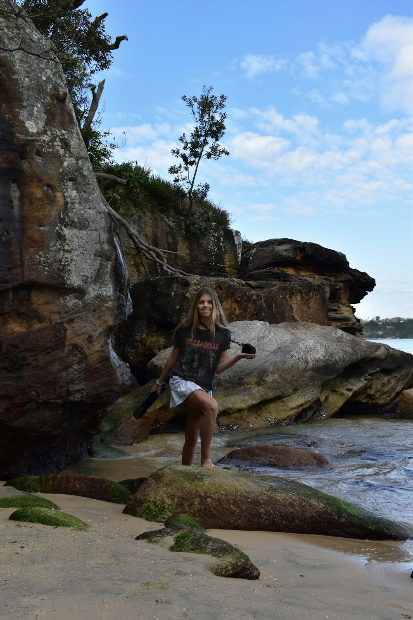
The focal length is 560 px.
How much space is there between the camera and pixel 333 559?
3.10 metres

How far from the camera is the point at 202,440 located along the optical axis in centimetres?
490

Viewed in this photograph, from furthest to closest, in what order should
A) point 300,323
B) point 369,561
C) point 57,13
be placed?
1. point 300,323
2. point 57,13
3. point 369,561

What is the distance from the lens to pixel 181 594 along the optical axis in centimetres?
212

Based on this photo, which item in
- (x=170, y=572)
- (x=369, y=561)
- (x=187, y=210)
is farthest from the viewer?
(x=187, y=210)

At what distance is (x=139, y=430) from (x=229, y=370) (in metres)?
1.96

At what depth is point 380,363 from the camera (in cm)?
1080

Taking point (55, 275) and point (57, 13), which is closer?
point (55, 275)

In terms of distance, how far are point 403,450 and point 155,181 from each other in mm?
9698

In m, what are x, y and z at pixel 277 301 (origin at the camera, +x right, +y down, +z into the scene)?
(1.47, -0.17, 11.69)

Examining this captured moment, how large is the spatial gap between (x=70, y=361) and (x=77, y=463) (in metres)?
1.60

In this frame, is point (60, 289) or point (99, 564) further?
point (60, 289)

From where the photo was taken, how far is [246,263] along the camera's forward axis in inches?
605

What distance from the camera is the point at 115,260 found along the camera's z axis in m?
5.12

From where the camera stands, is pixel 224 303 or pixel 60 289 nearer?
pixel 60 289

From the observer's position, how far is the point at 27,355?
184 inches

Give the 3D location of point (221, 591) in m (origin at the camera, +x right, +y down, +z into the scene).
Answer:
(0.06, 1.11, 2.21)

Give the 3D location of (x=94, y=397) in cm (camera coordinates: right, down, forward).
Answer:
(-101, 79, 507)

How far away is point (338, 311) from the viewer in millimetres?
14438

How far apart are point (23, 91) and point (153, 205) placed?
9294 mm

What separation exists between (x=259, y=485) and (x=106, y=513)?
3.44 ft

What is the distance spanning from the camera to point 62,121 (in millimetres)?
5117

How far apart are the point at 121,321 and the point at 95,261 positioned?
0.63 metres
